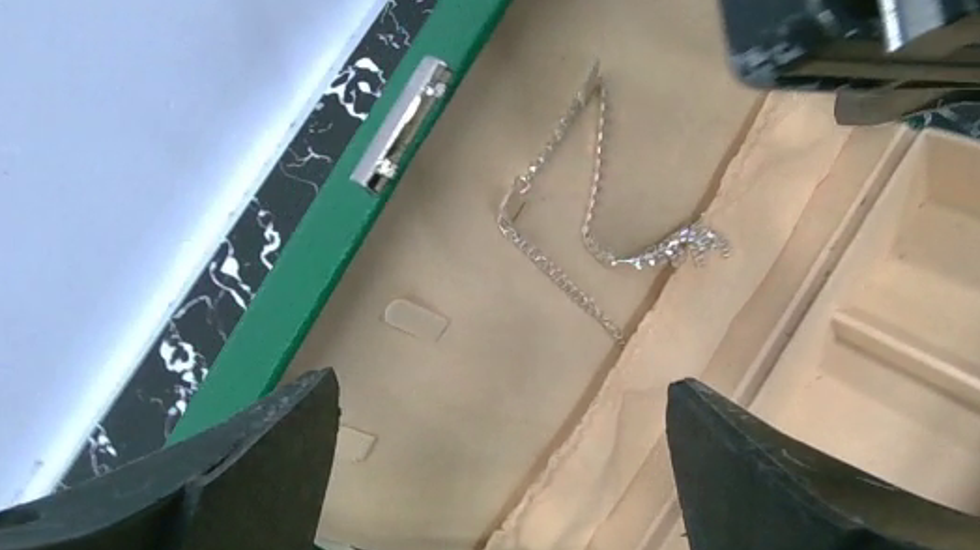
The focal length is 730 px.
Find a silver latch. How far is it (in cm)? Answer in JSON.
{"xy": [427, 85], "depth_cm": 16.0}
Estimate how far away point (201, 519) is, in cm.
8.8
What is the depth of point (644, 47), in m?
0.22
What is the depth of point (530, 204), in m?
0.22
